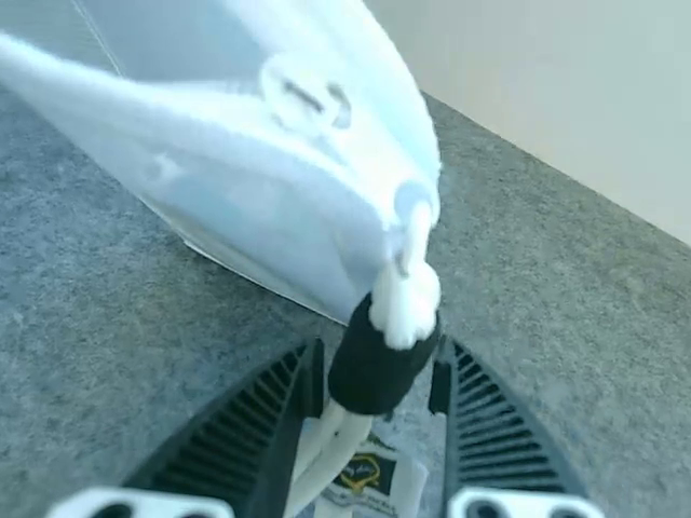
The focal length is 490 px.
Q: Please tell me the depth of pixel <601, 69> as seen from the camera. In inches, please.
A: 14.2 inches
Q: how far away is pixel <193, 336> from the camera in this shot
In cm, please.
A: 22.8 centimetres
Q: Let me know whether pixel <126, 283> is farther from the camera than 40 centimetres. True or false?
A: False
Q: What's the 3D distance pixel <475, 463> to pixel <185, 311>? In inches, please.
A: 7.2 inches
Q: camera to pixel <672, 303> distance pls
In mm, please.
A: 317 millimetres
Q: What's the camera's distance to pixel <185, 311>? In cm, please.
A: 23.7 centimetres
